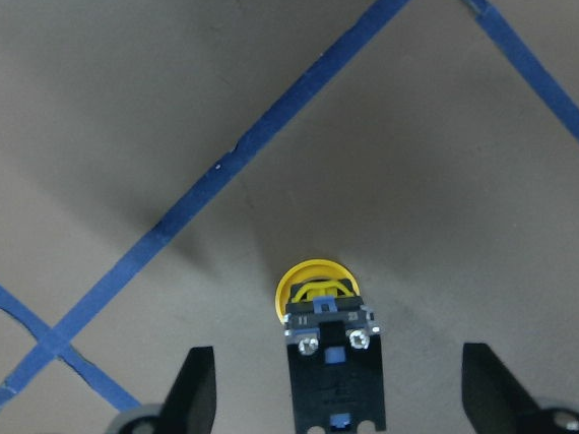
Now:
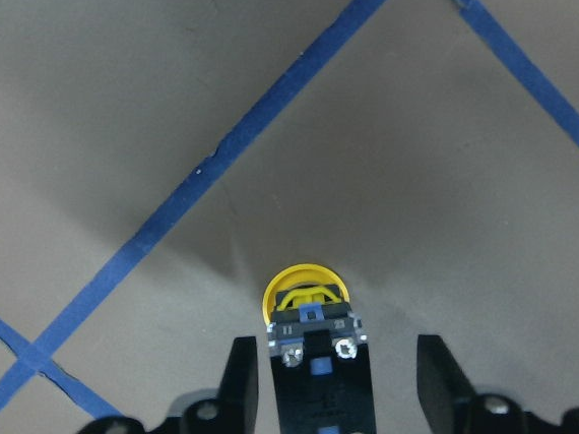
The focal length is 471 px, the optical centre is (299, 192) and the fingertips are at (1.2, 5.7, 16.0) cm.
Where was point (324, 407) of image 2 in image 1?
[337, 394]
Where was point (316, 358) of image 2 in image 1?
[330, 347]
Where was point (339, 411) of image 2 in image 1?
[351, 399]
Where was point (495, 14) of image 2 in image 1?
[510, 21]
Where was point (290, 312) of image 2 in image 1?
[304, 304]
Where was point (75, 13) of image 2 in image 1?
[105, 10]
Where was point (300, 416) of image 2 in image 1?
[313, 402]
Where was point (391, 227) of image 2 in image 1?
[402, 226]
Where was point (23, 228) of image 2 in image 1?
[47, 217]
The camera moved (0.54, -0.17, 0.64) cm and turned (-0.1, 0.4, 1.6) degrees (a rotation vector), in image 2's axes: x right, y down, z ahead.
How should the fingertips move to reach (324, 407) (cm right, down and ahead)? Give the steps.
In image 1: (337, 394)
Lens distortion: small
Corrected for the turn = (337, 394) rotated by (0.1, -0.4, -1.6) degrees = (339, 392)
Parallax in x = 339 − 324 = 15 px
Pixels from centre = 339 − 299 = 40 px
Depth = (focal length × move right − pixels from centre × move ahead) / parallax = (471 × 0.54 − 40 × 0.64) / 15 = (254.34 − 25.6) / 15 = 228.74 / 15 = 15.2 cm
Right of the camera = (x − centre x) × depth / focal length = (324 − 299) × 15.2 / 471 = 0.8 cm
Down from the camera = (y − centre y) × depth / focal length = (407 − 192) × 15.2 / 471 = 6.9 cm
Offset = (right, down, depth) − fingertips = (0.8, 6.9, 15.2) − (1.2, 5.7, 16.0) = (-0.4, 1.2, -0.8) cm
Between the fingers? maybe
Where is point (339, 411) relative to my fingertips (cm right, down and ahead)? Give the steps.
In image 1: (351, 399)
Lens distortion: small, but the parallax is too slight for a reliable depth
Estimated depth ≈ 14.3 cm
Right of the camera = (x − centre x) × depth / focal length = (339 − 299) × 14.3 / 471 = 1.2 cm
Down from the camera = (y − centre y) × depth / focal length = (411 − 192) × 14.3 / 471 = 6.6 cm
Offset = (right, down, depth) − fingertips = (1.2, 6.6, 14.3) − (1.2, 5.7, 16.0) = (0.0, 0.9, -1.7) cm
Between the fingers? yes
